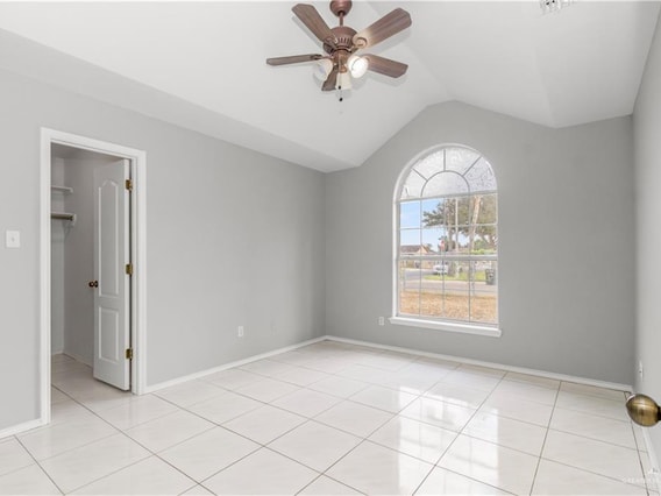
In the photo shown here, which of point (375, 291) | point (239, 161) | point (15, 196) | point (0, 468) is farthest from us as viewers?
point (375, 291)

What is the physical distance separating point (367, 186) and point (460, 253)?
156 cm

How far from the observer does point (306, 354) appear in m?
4.76

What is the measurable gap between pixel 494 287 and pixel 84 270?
484 centimetres

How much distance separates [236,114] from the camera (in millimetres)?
3443

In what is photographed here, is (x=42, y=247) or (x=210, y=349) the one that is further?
(x=210, y=349)

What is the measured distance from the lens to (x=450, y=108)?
14.8ft

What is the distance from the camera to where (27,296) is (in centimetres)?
262

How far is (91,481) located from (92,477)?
36 mm

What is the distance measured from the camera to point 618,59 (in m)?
2.63

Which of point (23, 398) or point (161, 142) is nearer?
point (23, 398)

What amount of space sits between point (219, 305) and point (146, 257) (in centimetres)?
99

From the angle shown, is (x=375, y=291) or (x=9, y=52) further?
(x=375, y=291)

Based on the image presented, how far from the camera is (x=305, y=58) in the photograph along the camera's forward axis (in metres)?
2.46

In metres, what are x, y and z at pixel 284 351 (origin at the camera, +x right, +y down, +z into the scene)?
(-0.61, 1.37, 4.87)

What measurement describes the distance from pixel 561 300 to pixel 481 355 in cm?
104

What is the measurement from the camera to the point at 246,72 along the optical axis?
10.1 feet

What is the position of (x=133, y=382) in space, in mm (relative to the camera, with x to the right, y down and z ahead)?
(-1831, 1247, 3351)

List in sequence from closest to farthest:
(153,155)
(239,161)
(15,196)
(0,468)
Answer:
1. (0,468)
2. (15,196)
3. (153,155)
4. (239,161)

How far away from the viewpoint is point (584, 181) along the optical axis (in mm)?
3773

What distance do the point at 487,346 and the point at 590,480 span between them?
2.16m

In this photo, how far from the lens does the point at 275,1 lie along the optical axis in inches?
104

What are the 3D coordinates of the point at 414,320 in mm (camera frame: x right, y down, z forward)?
(1086, 943, 4823)
